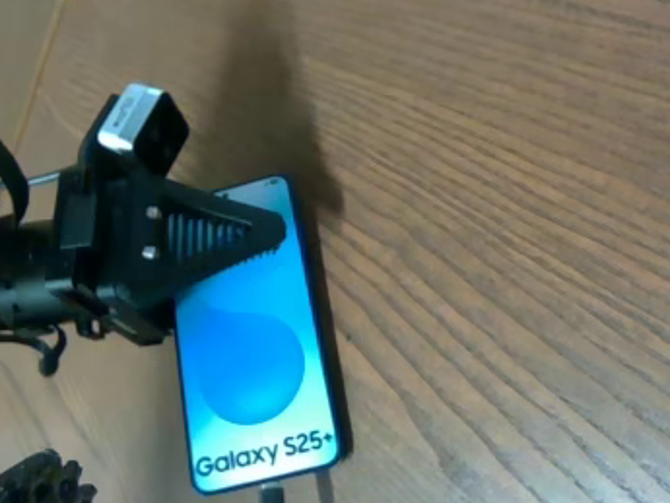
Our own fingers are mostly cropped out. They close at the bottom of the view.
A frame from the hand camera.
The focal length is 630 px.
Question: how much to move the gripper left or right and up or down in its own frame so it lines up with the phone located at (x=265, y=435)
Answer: 2.0 in to the left, 5.3 in down

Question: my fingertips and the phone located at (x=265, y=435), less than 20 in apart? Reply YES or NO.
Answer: YES

